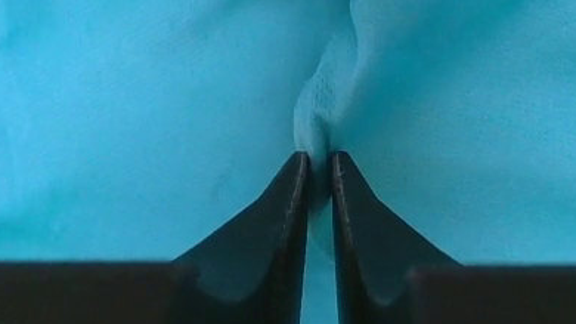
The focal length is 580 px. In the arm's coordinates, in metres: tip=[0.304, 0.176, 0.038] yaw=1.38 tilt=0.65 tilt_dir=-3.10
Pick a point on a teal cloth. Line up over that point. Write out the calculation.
Teal cloth: at (324, 117)
Where the gripper would land: (327, 147)
Offset right in the image: about -0.002 m
Offset up in the image: about 0.008 m
Image right, in the arm's axes = (cos(yaw), sin(yaw)) = (cos(1.38), sin(1.38)) = (0.190, 0.982)
Image up, in the arm's axes = (-sin(yaw), cos(yaw)) = (-0.982, 0.190)
Move = offset right * image right + offset up * image up = -0.002 * (0.190, 0.982) + 0.008 * (-0.982, 0.190) = (-0.008, 0.000) m
Goal = tip + move = (0.304, 0.176) + (-0.008, 0.000) = (0.296, 0.176) m
Distance to move = sqrt((-0.008)^2 + 0.000^2) = 0.008 m
Lined up before moving (within 0.02 m)? 0.008 < 0.02, so yes
